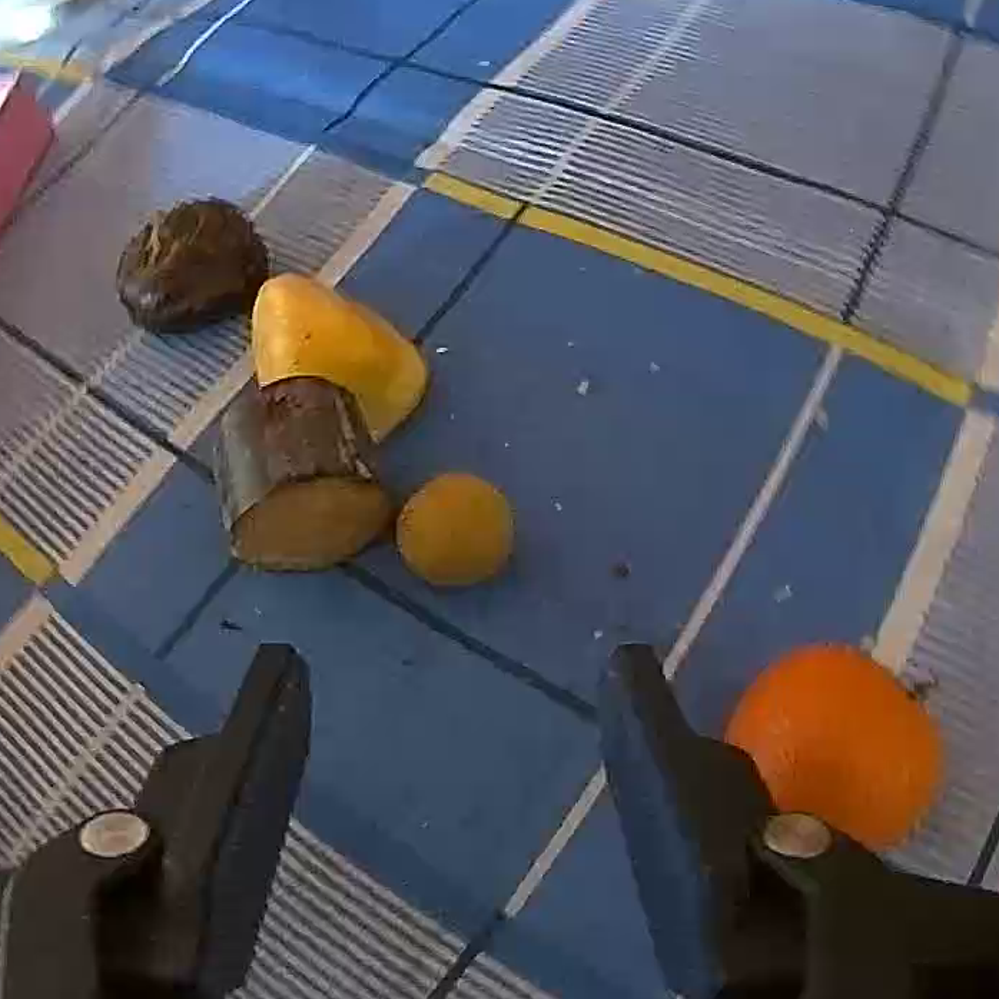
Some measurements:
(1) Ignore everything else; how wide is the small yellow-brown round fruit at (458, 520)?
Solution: 2.4 centimeters
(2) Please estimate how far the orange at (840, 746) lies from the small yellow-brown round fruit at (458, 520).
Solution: 8.6 centimeters
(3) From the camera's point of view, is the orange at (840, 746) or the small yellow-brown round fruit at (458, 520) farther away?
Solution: The small yellow-brown round fruit
